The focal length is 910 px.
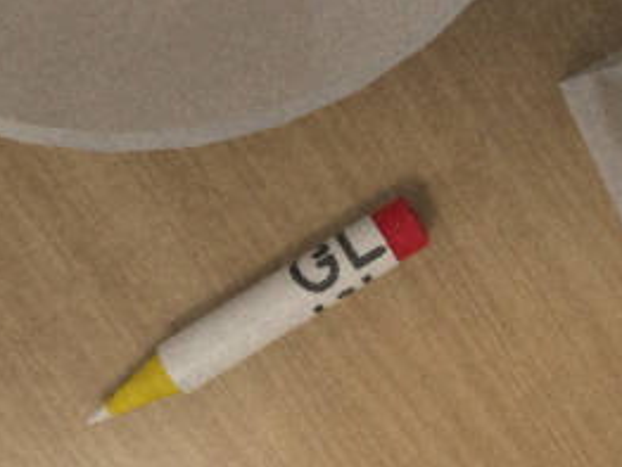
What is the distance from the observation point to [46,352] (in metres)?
0.211

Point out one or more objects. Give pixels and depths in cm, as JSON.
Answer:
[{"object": "marker", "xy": [274, 306], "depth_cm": 19.8}]

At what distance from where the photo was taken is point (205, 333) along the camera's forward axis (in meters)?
0.199

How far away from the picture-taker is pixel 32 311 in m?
0.211

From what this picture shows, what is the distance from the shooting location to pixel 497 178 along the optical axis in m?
0.209
